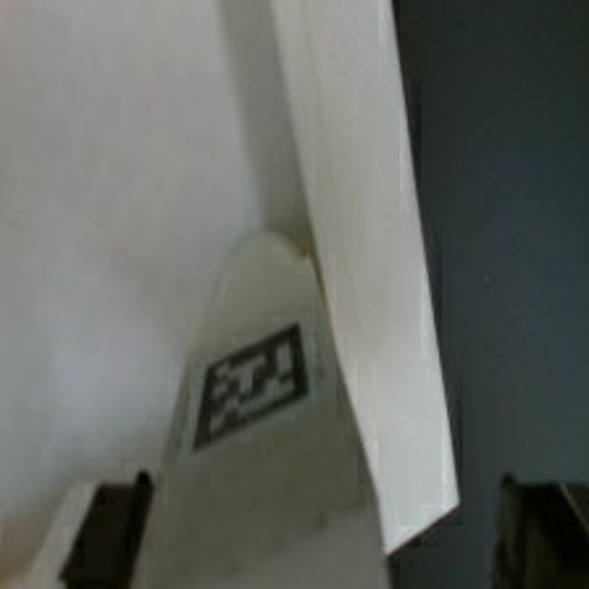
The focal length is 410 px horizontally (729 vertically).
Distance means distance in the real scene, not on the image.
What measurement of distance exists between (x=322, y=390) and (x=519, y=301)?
0.108 meters

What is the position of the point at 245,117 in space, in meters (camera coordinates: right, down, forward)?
(-0.016, -0.030, 0.128)

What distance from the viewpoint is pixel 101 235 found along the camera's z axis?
131mm

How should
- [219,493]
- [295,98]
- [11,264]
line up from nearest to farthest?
[219,493] → [295,98] → [11,264]

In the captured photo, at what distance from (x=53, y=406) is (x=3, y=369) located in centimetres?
1.7

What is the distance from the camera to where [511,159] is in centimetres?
14.1

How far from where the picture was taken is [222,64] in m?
0.125

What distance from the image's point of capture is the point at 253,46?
0.409 feet

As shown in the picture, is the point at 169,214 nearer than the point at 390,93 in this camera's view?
No

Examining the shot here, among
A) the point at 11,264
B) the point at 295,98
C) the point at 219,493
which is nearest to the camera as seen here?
the point at 219,493

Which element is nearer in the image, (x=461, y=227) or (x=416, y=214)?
(x=416, y=214)

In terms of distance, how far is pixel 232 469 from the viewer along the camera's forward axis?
68 millimetres

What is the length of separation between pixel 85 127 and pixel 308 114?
0.229 ft

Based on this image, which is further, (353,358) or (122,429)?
(122,429)

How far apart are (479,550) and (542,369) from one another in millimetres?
47

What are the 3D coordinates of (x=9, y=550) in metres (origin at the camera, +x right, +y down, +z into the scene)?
(-0.103, 0.052, 0.147)

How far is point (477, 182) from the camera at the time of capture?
141mm

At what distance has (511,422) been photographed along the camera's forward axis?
0.158 m

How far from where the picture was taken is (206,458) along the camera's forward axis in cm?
7.0

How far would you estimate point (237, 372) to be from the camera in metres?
0.082

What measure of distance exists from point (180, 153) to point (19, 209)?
50 mm

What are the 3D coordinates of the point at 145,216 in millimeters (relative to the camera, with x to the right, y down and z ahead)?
(-48, -13, 131)

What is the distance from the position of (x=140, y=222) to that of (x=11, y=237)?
3.9 cm
